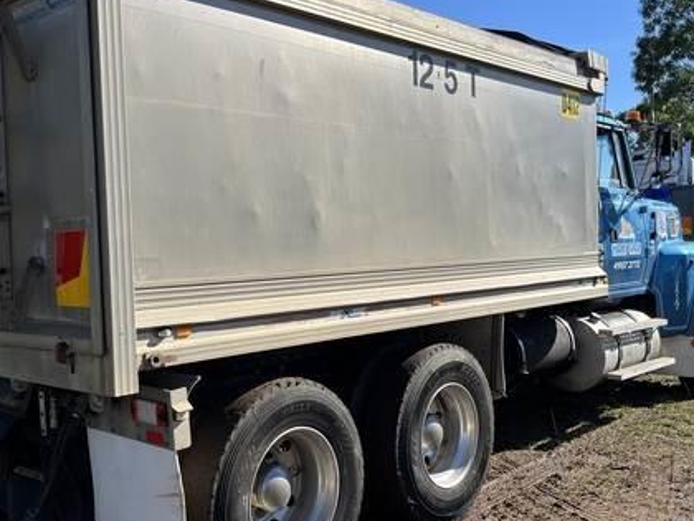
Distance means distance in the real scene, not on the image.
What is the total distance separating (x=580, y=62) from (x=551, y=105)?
2.39 feet

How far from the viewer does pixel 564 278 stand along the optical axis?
21.4ft

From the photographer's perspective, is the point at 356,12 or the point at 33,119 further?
the point at 356,12

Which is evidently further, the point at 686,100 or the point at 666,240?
the point at 686,100

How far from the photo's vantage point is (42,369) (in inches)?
135

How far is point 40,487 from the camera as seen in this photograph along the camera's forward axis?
3869 millimetres

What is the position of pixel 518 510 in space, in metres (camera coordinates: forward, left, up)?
(5.31, -1.09, -1.61)

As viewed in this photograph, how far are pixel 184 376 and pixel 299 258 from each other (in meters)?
0.92

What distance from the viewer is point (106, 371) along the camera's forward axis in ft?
10.4

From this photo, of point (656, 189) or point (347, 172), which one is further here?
point (656, 189)

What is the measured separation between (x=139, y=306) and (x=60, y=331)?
39 centimetres

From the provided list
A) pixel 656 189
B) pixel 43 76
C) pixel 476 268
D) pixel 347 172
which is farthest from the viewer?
pixel 656 189

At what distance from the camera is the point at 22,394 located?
387 centimetres

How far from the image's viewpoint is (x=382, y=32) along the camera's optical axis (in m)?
4.70

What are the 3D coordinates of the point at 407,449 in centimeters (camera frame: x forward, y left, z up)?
(468, -34, -108)

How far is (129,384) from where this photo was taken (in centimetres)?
320

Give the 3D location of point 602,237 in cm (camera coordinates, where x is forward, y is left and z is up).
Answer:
(726, -221, 20)

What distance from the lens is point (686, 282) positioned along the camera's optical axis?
855 cm

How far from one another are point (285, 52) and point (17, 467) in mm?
2526

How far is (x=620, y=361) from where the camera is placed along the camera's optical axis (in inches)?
290

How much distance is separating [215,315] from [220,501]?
83 centimetres

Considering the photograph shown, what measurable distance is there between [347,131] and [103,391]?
79.8 inches

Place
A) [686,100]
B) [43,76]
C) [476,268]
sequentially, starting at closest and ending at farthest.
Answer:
[43,76] → [476,268] → [686,100]
